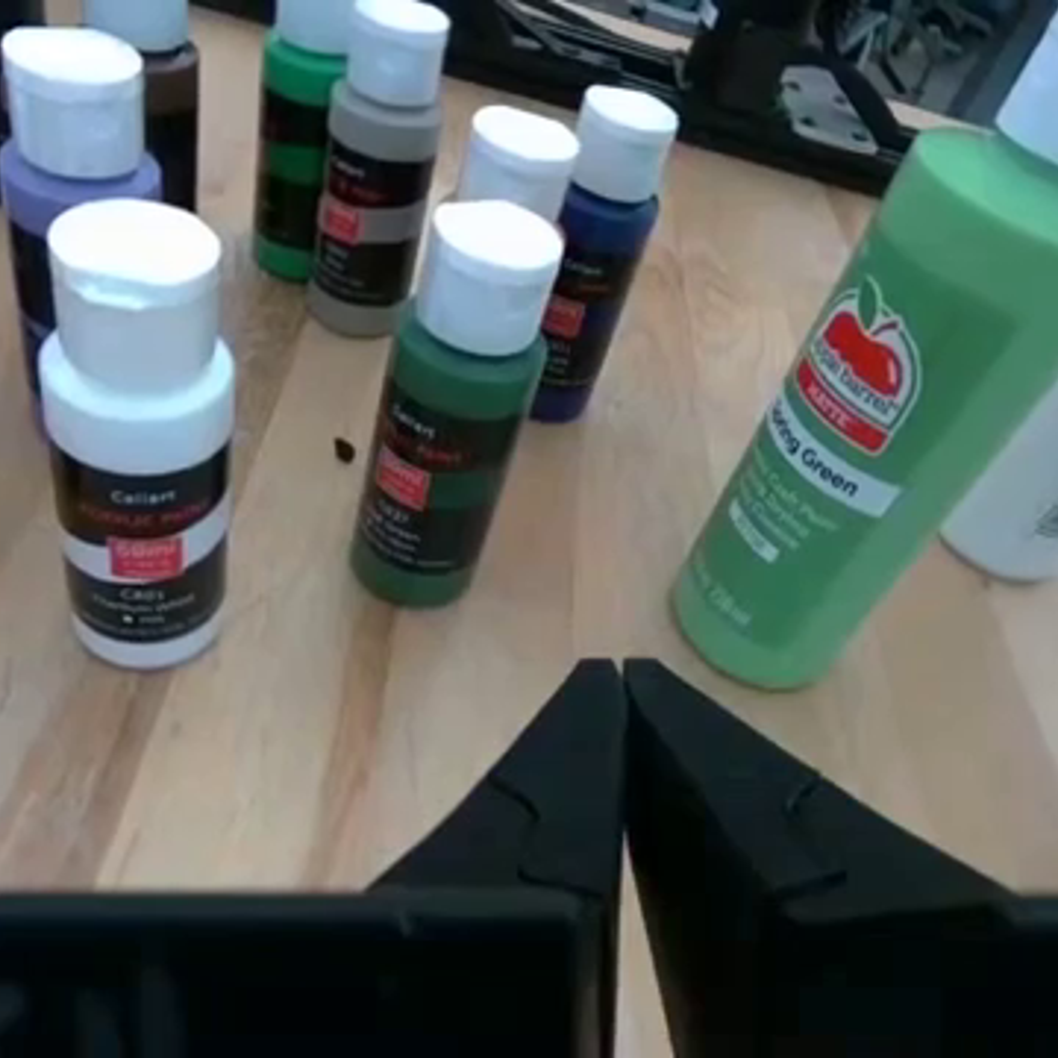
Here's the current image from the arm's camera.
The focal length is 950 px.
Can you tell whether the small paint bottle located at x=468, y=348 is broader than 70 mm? no
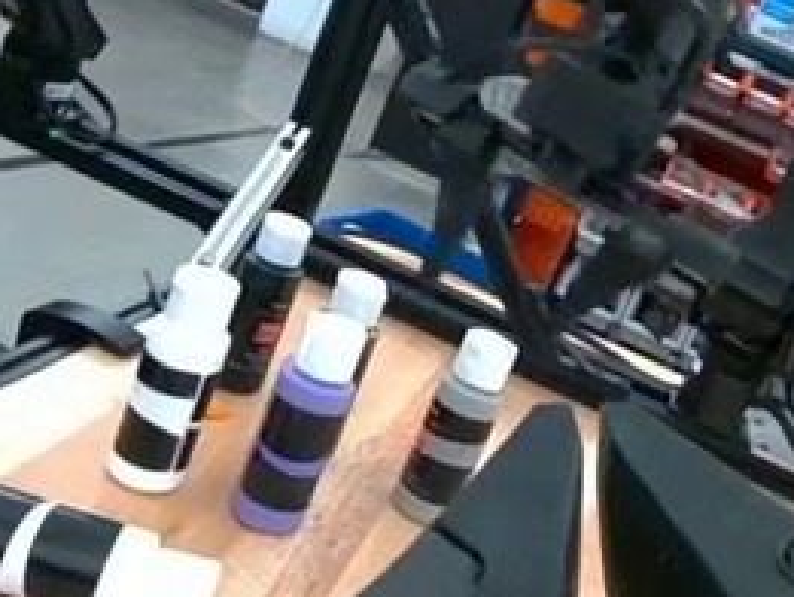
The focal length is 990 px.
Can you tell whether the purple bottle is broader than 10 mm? yes
